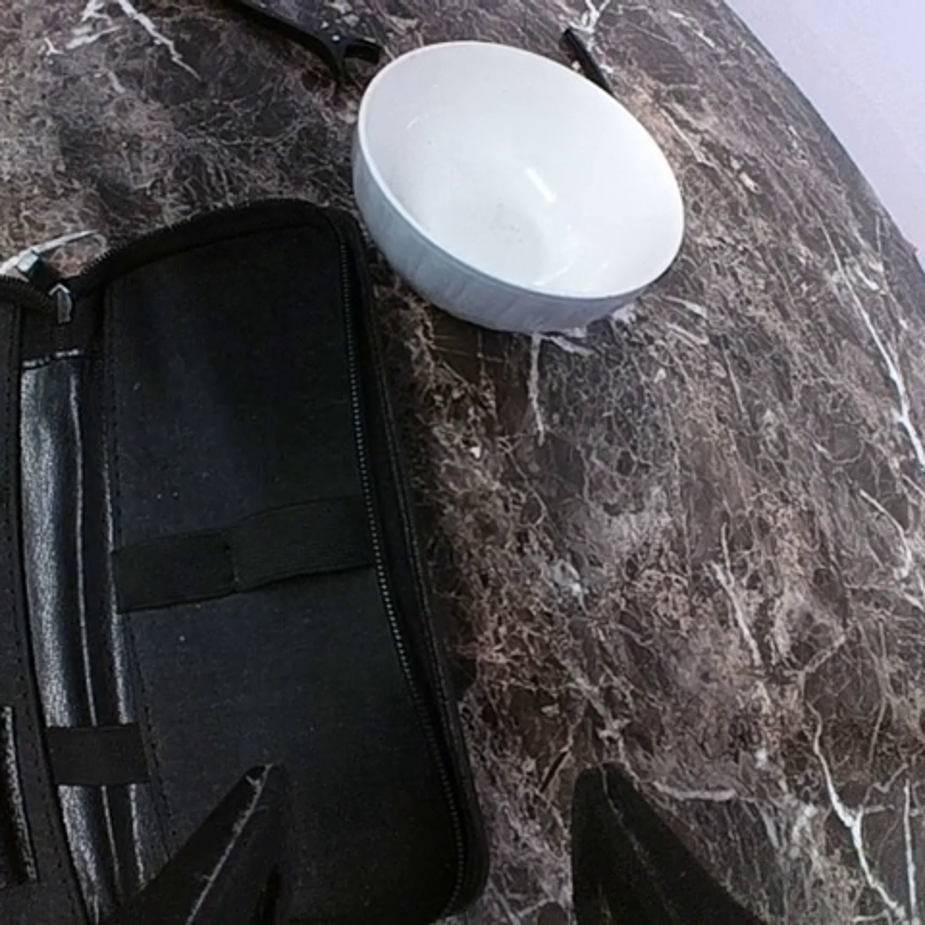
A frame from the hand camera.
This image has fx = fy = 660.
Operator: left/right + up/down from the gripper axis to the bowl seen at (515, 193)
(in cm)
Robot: 3.3 centimeters right, 7.8 centimeters up
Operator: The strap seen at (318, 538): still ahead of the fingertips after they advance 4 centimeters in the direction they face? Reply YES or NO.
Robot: YES
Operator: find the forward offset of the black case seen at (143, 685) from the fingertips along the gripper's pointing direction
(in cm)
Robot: around 6.1 centimeters
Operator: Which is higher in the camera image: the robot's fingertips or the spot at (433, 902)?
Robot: the robot's fingertips
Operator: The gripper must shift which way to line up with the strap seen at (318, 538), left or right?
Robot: left
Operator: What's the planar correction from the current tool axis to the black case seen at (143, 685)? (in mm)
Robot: 81 millimeters left, 40 millimeters down
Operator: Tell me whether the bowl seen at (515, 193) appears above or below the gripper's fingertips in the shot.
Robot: above
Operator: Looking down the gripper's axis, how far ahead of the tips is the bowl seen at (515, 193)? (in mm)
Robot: around 212 millimeters
